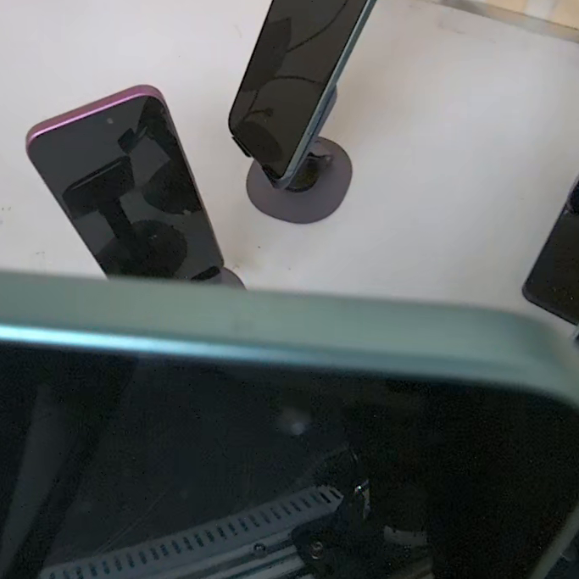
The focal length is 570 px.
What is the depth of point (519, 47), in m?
0.497
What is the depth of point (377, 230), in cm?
43.7
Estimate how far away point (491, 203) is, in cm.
43.2
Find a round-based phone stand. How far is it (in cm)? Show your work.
Location: (299, 203)
Edges: (252, 203), (352, 167)
Apparent size = sqrt((352 - 252)**2 + (203 - 167)**2) = 106 px
Physical size ~ 8.5 cm
Distance = focal length * physical size / apparent size = 570 * 8.5 / 106 = 45.7 cm
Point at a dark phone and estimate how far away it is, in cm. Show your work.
Location: (108, 154)
Edges: (72, 221), (191, 175)
Apparent size = sqrt((191 - 72)**2 + (221 - 175)**2) = 128 px
Physical size ~ 6.9 cm
Distance = focal length * physical size / apparent size = 570 * 6.9 / 128 = 30.7 cm
